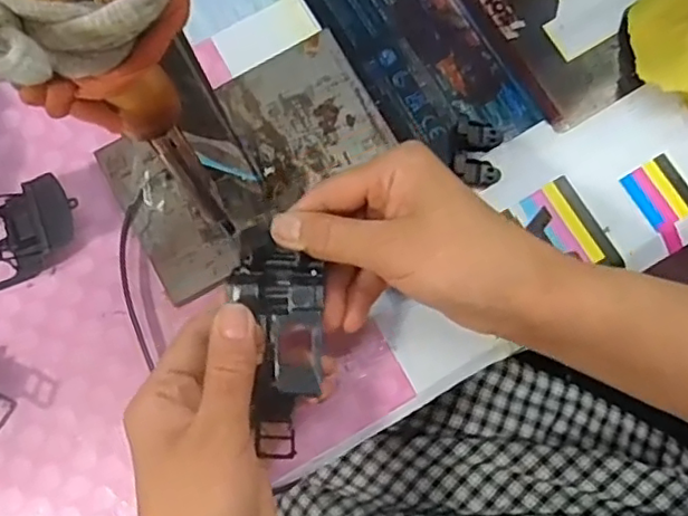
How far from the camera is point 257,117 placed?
1.217 feet

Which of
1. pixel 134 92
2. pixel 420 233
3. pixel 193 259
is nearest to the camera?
pixel 134 92

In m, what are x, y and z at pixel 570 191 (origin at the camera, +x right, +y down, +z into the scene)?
(0.126, -0.037, 0.371)

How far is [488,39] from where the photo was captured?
388 mm

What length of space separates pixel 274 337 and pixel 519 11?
242 millimetres

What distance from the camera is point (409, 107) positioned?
0.378 metres

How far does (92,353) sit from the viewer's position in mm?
358

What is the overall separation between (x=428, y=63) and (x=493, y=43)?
0.040 meters

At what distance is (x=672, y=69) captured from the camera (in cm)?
37.1

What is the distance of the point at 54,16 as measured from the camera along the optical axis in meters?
0.147

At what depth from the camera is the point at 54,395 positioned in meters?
0.356

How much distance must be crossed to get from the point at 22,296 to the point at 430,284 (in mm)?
229

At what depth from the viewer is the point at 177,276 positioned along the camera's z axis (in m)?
0.356

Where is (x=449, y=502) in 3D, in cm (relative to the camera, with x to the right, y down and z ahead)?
(7.1, 16.5, 44.8)

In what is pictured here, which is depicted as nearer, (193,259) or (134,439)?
(134,439)

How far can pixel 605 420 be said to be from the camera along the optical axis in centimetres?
46.6

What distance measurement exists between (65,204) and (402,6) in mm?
222

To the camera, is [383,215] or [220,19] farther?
[220,19]

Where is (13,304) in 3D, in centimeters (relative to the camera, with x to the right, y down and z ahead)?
(-18.1, 2.5, 36.5)

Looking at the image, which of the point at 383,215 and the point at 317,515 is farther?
the point at 317,515

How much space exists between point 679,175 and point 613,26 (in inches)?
3.73

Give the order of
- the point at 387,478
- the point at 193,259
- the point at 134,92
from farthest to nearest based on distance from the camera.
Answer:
the point at 387,478
the point at 193,259
the point at 134,92

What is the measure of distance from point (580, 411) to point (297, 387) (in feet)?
0.836
